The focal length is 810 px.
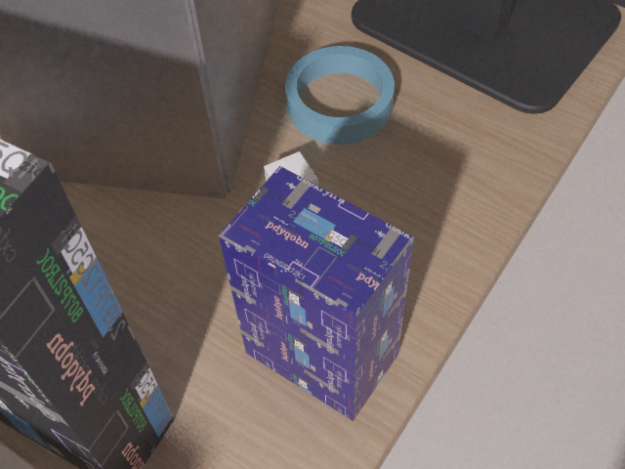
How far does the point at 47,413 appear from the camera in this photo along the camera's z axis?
44.2cm

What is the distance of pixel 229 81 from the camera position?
2.078 feet

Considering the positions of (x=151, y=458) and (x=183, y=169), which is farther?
(x=183, y=169)

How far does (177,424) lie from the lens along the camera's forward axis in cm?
57.4

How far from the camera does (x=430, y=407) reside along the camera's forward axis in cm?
139.2

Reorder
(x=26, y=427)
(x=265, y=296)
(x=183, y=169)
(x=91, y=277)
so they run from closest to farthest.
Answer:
(x=91, y=277)
(x=265, y=296)
(x=26, y=427)
(x=183, y=169)

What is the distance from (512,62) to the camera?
744mm

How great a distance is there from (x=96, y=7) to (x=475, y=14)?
14.68 inches

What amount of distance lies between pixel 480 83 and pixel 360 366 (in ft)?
1.098

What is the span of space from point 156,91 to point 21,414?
0.238m

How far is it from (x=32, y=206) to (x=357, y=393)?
27.8 cm

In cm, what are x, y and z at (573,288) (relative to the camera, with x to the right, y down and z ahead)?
(48.6, 10.1, 151.0)

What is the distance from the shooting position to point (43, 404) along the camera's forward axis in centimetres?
42.3

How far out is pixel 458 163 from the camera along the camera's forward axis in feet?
2.277

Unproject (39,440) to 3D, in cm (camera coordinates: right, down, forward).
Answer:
(-18.4, 13.9, 54.9)

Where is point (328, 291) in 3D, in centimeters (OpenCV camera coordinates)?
(0.9, 3.1, 44.5)

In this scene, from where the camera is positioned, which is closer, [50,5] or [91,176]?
[50,5]

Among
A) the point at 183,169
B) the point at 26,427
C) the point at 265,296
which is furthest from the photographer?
the point at 183,169

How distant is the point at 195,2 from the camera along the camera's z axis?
518 mm

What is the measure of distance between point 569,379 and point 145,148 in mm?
1018

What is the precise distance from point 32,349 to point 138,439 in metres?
0.176

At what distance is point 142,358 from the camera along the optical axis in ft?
1.592

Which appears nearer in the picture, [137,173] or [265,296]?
[265,296]
